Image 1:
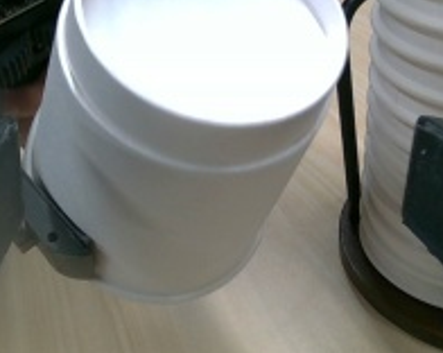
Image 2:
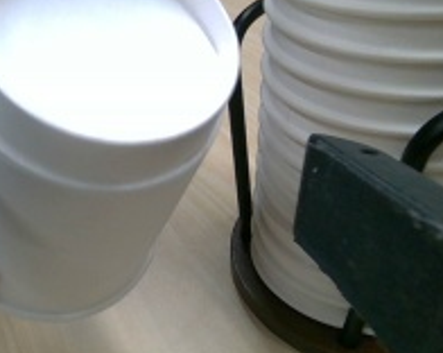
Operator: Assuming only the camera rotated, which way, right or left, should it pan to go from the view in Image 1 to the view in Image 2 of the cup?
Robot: Right
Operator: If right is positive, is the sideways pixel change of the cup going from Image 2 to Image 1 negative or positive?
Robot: Positive
